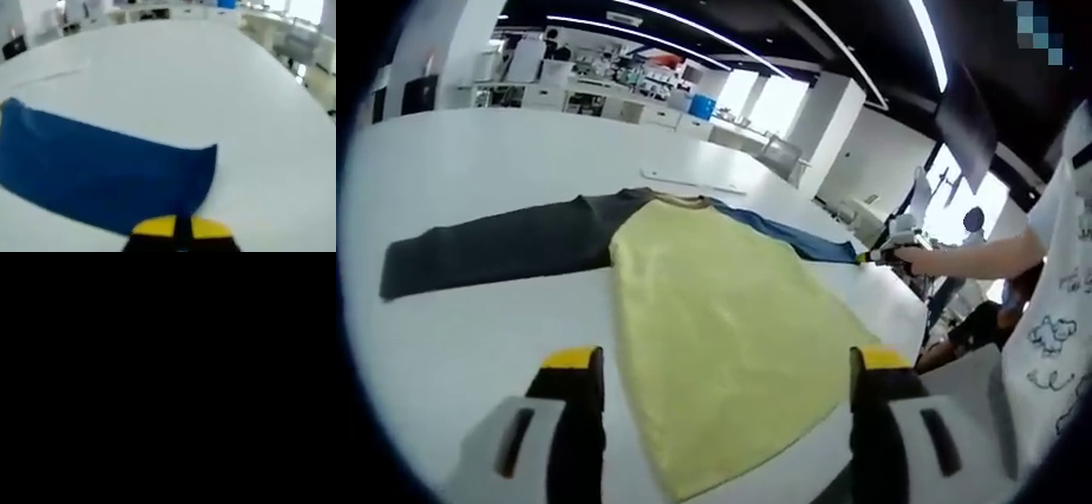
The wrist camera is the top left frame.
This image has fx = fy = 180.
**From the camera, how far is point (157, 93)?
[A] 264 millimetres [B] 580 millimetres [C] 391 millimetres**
[A]

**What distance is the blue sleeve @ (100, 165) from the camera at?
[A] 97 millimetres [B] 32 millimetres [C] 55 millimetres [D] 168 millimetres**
[D]

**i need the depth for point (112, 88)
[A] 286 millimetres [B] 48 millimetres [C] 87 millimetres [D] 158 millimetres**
[A]

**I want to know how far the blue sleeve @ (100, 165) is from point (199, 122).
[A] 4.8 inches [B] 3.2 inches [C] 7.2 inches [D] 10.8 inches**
[A]

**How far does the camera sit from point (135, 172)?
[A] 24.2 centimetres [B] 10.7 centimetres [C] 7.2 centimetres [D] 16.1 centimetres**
[D]

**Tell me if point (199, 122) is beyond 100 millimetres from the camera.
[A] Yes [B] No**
[A]

